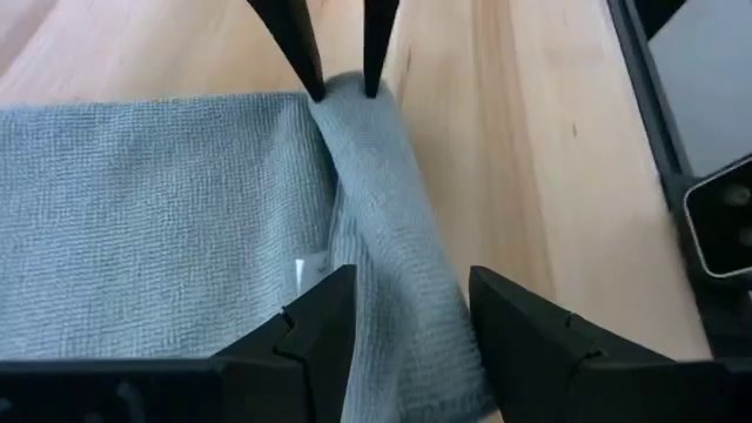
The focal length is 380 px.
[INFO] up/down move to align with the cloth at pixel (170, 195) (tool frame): 0.013 m up.
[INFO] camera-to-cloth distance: 0.146 m.
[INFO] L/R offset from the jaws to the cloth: 0.091 m to the left.
